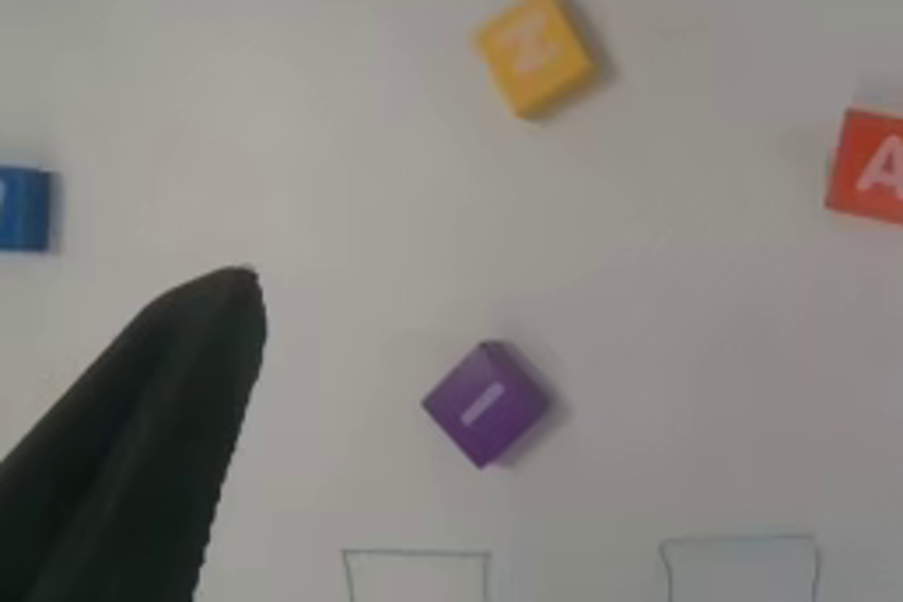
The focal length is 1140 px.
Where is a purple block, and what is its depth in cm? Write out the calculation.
Pixel: (484, 404)
Edge pixels: (450, 437), (522, 371)
Span in the image = √((522 − 450)² + (437 − 371)²) = 98 px
Physical span ≈ 3.2 cm
Depth = focal length × physical span ÷ span in the image = 1140 × 3.2 ÷ 98 = 37.2 cm
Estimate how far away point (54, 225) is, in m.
0.409
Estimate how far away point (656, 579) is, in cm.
37.3
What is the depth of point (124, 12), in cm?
39.9
